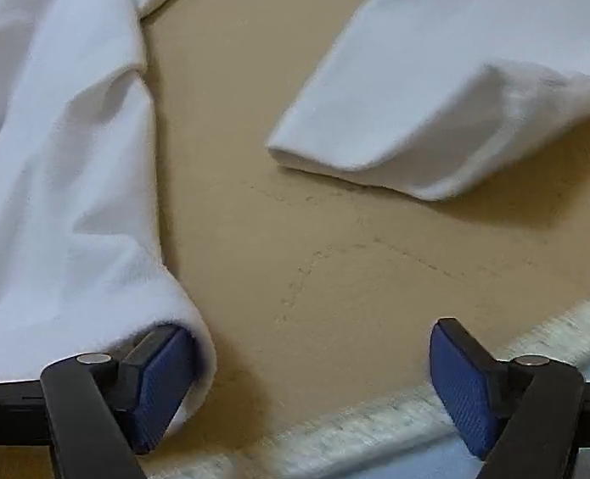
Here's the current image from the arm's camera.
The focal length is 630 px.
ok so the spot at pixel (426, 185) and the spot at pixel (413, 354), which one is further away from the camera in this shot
The spot at pixel (426, 185)

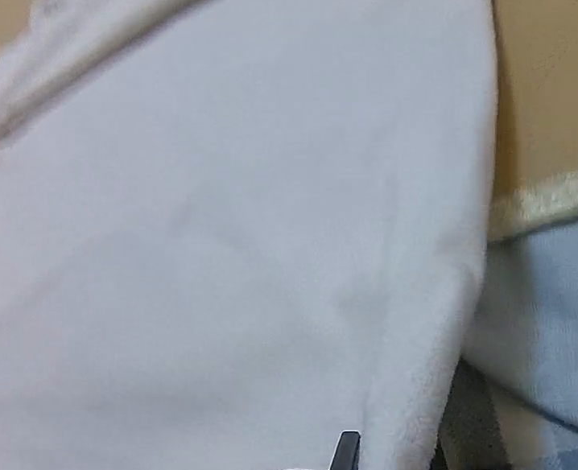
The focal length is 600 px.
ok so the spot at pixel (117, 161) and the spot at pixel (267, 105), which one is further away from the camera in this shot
The spot at pixel (117, 161)

